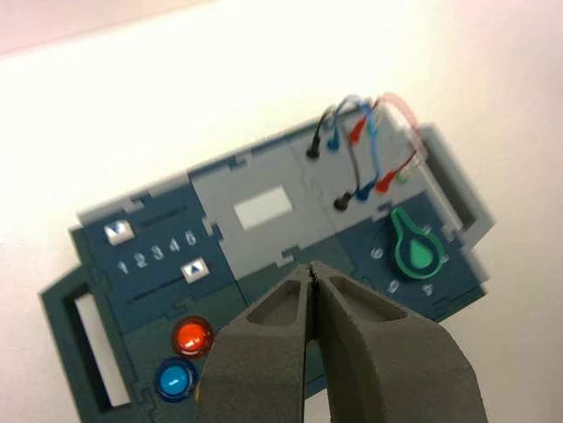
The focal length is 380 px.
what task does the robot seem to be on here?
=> working on a manipulation task board
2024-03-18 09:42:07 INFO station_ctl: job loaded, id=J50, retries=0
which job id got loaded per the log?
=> J50
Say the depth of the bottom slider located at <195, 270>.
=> 32.1 centimetres
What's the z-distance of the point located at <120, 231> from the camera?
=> 32.2 centimetres
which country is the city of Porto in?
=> Porto is in Portugal.
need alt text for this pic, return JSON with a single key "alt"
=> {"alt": "Wrist camera view of a dark gripper above a task board with buttons, sliders and cables"}
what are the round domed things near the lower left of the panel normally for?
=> pressing to trigger something
